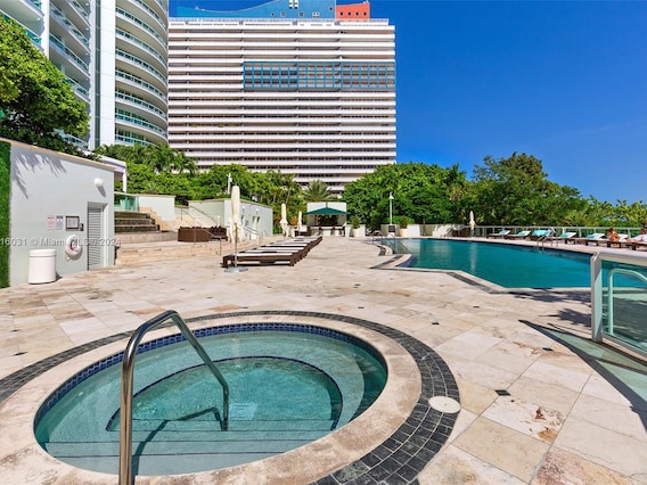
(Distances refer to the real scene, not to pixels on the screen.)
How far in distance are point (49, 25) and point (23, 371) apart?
126ft

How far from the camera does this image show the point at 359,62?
248 feet

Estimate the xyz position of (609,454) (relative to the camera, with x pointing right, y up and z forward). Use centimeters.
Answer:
(178, -132, 182)

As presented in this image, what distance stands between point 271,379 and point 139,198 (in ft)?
61.3

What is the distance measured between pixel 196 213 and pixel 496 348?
817 inches

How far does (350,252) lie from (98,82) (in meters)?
37.8

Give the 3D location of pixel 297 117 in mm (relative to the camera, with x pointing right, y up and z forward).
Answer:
(-6044, 30518, 75812)

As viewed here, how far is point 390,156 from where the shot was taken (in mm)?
74892

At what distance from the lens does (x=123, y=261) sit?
11.7 meters

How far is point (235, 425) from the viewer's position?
269 centimetres

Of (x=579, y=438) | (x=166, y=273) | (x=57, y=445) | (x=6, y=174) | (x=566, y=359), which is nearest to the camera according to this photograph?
(x=579, y=438)

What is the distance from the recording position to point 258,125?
7571cm

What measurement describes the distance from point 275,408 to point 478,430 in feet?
5.91

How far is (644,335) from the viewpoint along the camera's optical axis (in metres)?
3.33

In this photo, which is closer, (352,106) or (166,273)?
(166,273)

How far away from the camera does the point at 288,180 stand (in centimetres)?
3929

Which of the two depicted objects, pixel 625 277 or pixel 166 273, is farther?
pixel 166 273

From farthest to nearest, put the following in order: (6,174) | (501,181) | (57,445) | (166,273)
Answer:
(501,181) → (166,273) → (6,174) → (57,445)

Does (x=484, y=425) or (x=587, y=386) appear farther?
(x=587, y=386)

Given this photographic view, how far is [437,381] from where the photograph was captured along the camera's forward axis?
9.10 feet

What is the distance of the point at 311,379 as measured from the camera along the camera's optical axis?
3.51 metres

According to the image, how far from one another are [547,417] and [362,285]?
17.7 feet

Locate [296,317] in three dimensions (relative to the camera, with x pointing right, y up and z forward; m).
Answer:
(-0.41, -1.18, 4.90)
